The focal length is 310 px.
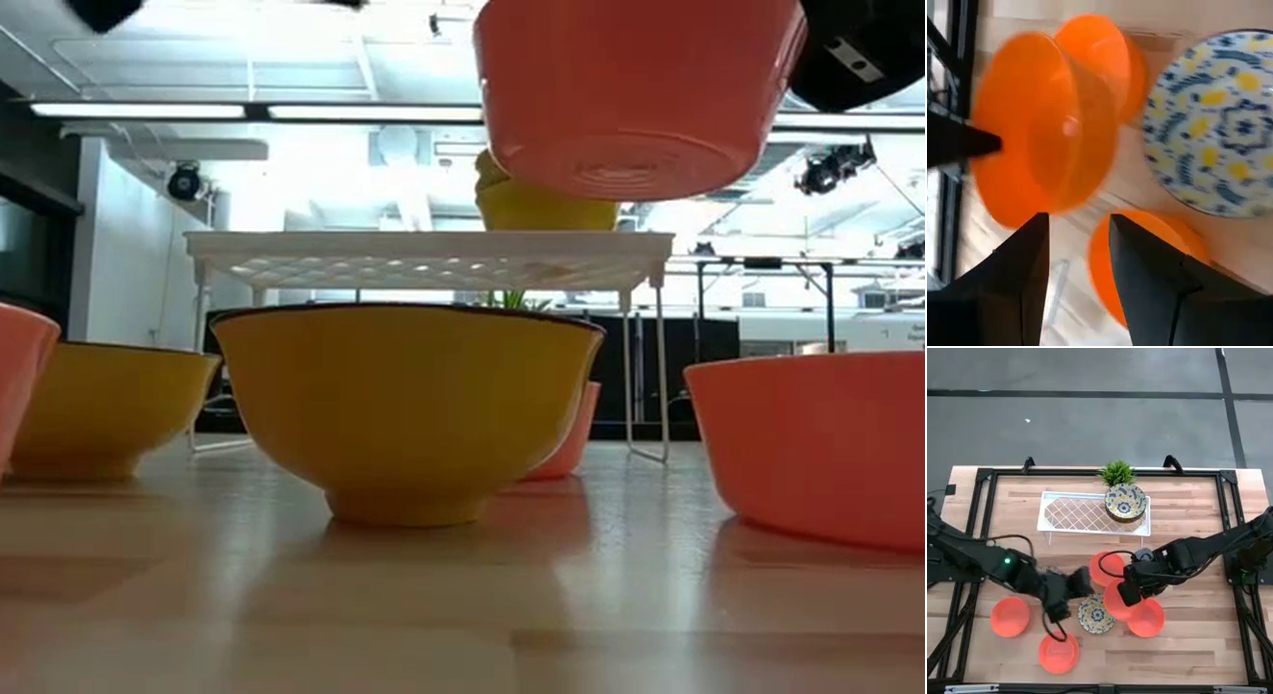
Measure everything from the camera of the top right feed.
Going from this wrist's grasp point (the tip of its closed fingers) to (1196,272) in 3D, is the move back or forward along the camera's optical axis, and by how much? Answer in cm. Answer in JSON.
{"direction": "back", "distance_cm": 4.0}

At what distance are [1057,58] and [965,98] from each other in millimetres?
423

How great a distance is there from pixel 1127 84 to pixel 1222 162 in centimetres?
11.7

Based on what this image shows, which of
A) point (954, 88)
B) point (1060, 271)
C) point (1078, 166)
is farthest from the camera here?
point (954, 88)

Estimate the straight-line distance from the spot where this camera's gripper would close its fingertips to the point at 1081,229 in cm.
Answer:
29.1

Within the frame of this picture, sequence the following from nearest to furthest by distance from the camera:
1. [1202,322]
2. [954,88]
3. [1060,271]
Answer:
1. [1202,322]
2. [1060,271]
3. [954,88]

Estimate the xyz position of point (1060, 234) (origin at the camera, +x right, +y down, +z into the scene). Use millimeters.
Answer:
(-54, 83, 422)

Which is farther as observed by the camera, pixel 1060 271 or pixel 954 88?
pixel 954 88

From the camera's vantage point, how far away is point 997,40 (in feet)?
1.548

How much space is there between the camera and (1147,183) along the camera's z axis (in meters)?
0.326

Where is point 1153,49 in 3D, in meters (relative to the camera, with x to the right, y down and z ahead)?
(0.049, -0.117, 0.305)

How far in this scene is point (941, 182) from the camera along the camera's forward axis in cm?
60.1

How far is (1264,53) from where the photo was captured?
214mm

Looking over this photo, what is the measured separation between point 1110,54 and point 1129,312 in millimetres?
292

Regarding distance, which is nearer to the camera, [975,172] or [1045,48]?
[1045,48]

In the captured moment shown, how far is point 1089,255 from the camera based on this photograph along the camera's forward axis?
0.327m

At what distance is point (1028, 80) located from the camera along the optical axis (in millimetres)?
212

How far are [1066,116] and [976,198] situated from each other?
430 mm

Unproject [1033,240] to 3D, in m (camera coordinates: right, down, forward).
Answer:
(-0.018, 0.018, 0.079)

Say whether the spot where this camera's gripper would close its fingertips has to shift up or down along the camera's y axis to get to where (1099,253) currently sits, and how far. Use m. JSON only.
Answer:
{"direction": "down", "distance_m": 0.064}

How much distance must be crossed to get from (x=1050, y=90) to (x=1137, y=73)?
0.129 meters

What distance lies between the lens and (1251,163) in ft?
0.822

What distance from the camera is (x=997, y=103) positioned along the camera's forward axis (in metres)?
0.223

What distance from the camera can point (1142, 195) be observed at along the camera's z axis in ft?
1.087

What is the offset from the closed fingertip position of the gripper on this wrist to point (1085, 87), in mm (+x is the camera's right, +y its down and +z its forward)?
(-3, -64, 50)

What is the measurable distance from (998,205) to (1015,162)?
39 millimetres

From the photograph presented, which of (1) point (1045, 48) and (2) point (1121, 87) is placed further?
(2) point (1121, 87)
